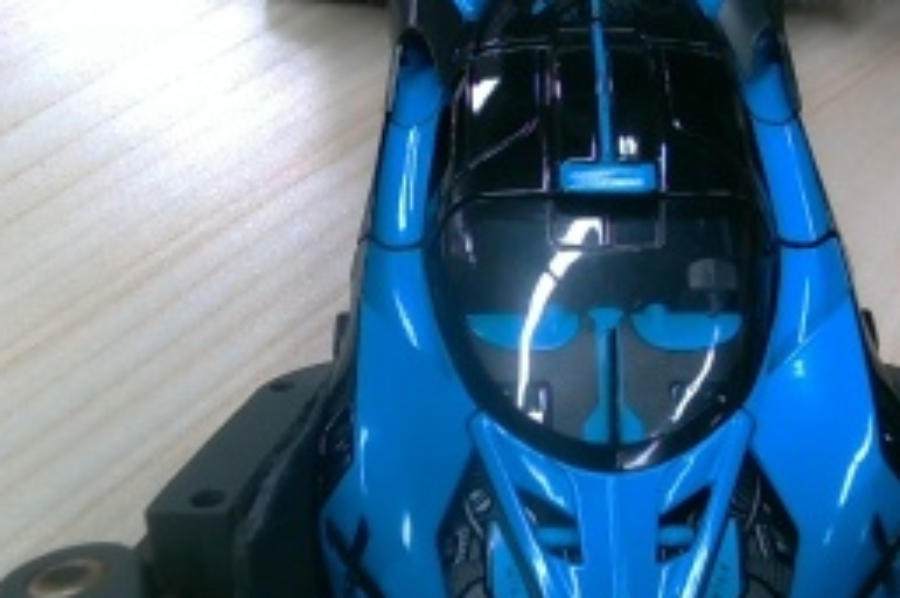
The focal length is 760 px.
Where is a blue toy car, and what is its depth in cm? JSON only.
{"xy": [621, 519], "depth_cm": 7.2}
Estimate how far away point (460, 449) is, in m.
0.075
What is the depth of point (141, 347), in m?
0.120
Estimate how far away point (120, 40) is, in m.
0.156
